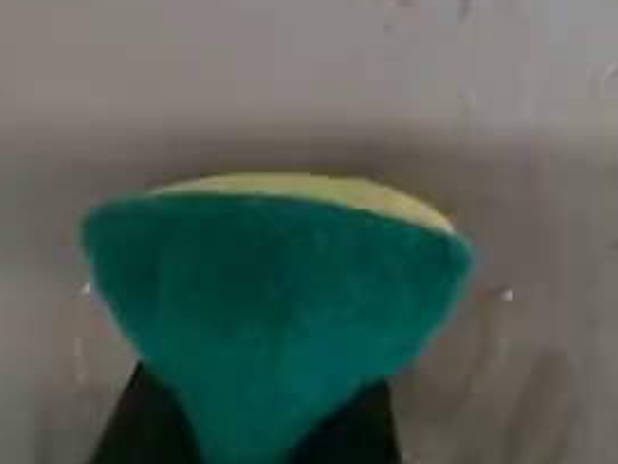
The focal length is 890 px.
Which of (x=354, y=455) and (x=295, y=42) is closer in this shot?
(x=354, y=455)

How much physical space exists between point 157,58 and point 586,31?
0.086 meters

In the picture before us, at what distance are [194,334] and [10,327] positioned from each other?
0.092m

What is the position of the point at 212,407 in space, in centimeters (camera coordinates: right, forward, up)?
(-1.3, 12.4, -2.3)

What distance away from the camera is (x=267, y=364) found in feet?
0.405

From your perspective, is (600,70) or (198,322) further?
(600,70)

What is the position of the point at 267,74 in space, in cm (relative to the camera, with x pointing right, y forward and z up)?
(-0.8, 17.9, 3.2)

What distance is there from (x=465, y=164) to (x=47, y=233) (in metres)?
0.091

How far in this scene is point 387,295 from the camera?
0.418 feet

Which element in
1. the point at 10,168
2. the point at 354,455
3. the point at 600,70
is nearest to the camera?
the point at 354,455

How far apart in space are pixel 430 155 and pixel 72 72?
0.077 meters

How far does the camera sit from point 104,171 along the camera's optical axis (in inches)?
7.46

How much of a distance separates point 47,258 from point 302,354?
9.2 cm

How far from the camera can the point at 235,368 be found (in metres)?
0.124

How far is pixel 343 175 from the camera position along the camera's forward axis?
18.2 cm

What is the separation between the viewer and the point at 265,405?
12.3cm

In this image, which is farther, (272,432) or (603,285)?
(603,285)

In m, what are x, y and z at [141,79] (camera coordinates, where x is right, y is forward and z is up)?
(-0.035, 0.183, 0.032)

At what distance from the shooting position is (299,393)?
0.124 m

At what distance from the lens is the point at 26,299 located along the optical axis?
200 millimetres

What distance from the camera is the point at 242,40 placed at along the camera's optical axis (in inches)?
7.02

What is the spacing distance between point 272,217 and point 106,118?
0.075m

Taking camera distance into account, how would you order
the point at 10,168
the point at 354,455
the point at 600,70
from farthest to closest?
1. the point at 10,168
2. the point at 600,70
3. the point at 354,455
